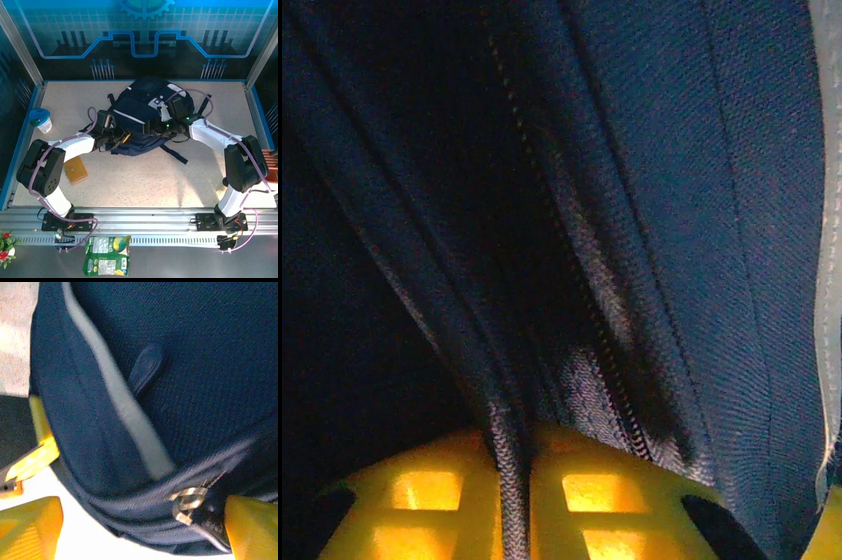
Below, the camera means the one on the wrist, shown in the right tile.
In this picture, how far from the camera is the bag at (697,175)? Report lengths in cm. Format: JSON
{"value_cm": 8.2}

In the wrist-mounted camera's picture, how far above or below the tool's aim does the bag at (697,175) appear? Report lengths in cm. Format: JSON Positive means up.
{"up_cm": 5.2}

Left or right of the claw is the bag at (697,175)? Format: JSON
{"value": "right"}

